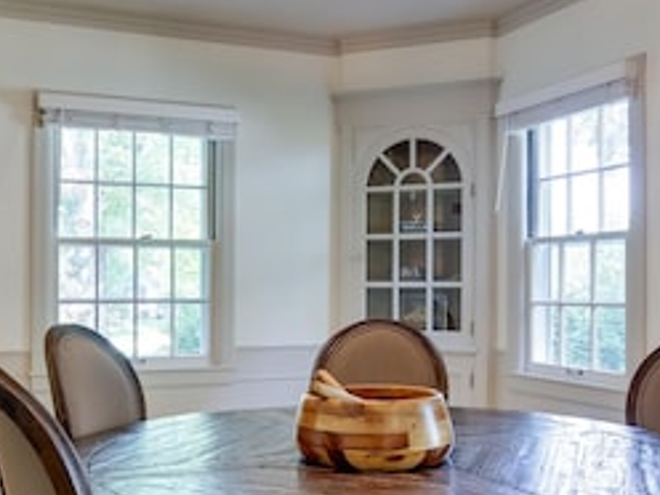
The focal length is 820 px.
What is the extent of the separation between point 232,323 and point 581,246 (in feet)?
5.98

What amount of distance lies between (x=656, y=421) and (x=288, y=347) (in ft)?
8.21

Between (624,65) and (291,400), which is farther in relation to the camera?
(291,400)

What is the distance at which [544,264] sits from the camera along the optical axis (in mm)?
4285

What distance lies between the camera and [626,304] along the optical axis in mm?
3759

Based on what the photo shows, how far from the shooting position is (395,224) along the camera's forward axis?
15.5 feet

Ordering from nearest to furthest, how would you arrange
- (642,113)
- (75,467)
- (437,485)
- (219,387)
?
(75,467)
(437,485)
(642,113)
(219,387)

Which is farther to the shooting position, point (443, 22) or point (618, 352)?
point (443, 22)

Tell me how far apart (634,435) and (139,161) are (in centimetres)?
297

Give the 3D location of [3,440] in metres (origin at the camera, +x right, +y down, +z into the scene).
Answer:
(-0.56, 0.33, 1.33)

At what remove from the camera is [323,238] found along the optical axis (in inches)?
187

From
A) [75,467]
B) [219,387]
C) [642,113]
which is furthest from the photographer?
[219,387]

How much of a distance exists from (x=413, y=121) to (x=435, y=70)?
29 cm

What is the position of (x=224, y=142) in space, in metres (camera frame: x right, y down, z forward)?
(-0.59, -0.57, 4.49)

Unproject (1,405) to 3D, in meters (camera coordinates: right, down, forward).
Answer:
(-0.54, 0.26, 1.26)

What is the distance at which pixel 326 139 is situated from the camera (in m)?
4.79

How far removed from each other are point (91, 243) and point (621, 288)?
101 inches

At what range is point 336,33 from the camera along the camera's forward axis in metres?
4.70

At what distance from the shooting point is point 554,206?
14.0 ft

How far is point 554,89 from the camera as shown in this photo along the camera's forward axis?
161 inches

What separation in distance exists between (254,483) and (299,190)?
3234 mm

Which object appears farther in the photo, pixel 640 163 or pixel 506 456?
pixel 640 163

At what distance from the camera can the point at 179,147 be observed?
444 centimetres
